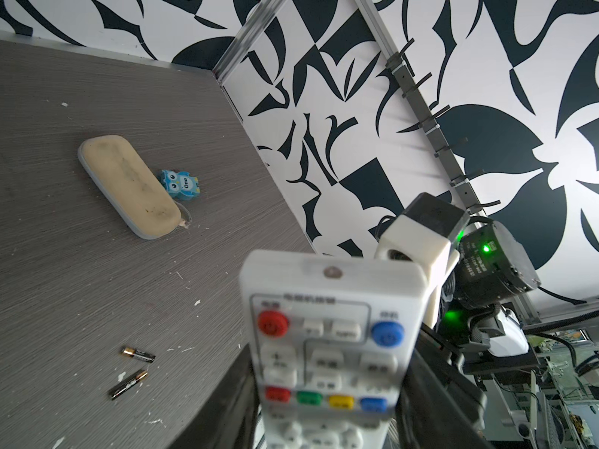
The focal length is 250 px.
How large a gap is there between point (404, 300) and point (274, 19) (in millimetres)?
844

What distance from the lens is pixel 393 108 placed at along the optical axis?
1.996 ft

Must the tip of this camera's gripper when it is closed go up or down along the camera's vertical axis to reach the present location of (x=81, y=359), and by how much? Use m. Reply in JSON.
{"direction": "down", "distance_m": 0.116}

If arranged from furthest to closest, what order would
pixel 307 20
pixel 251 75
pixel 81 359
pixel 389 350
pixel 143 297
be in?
1. pixel 251 75
2. pixel 307 20
3. pixel 143 297
4. pixel 81 359
5. pixel 389 350

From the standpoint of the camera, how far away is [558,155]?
1.561 ft

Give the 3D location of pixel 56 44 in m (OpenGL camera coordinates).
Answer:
(-0.445, 0.311, -0.503)

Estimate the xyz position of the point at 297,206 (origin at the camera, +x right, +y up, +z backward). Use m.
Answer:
(-0.002, 0.060, -0.857)

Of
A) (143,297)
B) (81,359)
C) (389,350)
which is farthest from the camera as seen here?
(143,297)

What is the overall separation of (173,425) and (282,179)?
627mm

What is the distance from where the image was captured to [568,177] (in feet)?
1.57

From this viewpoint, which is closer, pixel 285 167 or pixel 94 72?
pixel 94 72

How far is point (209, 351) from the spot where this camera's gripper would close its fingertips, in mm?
445

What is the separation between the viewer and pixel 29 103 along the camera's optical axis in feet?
1.41

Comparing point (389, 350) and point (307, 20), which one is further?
point (307, 20)

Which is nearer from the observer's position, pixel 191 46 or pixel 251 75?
pixel 191 46

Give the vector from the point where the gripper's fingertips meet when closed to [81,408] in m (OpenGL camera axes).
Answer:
(-0.276, -0.164, -0.255)

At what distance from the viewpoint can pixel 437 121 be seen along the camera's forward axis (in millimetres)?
568

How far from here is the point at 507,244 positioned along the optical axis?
0.602 feet

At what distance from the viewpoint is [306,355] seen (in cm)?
7.2

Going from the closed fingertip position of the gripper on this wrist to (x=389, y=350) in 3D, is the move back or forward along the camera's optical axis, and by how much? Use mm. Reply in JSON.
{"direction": "back", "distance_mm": 29}

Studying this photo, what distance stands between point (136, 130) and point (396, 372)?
0.62 m

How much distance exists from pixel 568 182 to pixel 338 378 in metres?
0.71

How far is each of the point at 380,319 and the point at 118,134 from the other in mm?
601

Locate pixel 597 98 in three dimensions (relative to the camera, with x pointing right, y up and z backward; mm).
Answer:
(579, 228, -419)

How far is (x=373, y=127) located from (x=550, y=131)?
379mm

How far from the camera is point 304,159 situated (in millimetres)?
783

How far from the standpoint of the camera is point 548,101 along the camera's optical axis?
1.499 ft
